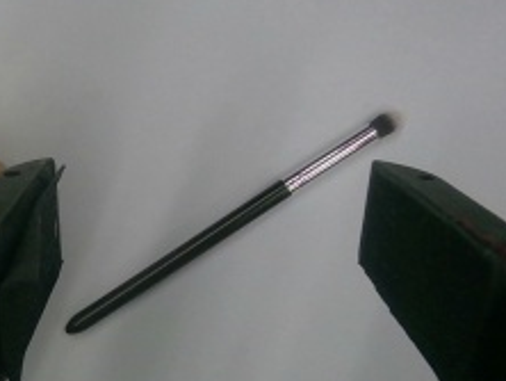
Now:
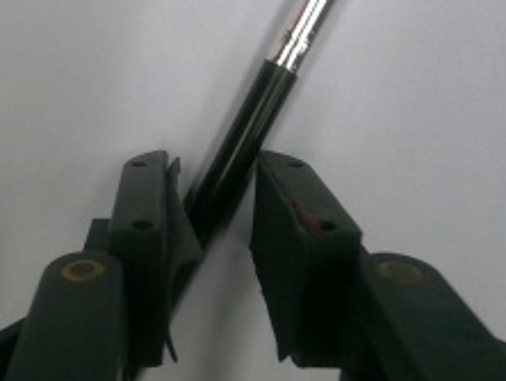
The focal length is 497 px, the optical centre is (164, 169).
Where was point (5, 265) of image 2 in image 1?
[113, 253]
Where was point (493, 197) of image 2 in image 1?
hidden
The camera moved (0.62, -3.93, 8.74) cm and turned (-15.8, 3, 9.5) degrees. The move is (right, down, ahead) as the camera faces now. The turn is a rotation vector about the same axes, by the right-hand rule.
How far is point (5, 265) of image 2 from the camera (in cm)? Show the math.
Same point in image 1: (113, 253)
Lens distortion: small
Corrected for the turn = (113, 253) rotated by (15.8, -3, -9.5) degrees = (90, 125)
Shift in y = 125 − 265 = -140 px
Pixels from centre = 125 − 169 = -44 px
Depth = (focal length × move down − pixels from centre × move ahead) ÷ shift = (497 × (-3.93) − (-44) × 8.74) ÷ (-140) = (-1953.21 − (-384.56)) ÷ (-140) = -1568.65 ÷ (-140) = 11.2 cm
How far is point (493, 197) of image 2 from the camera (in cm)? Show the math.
Same point in image 1: hidden, so can't triangulate
Depth by eye ≈ 10.7 cm
